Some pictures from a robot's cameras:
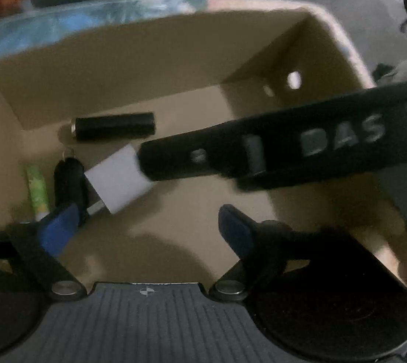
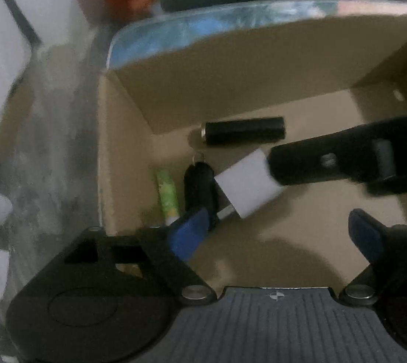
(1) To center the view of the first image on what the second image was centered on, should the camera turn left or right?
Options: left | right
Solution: left
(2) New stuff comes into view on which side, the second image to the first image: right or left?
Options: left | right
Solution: right
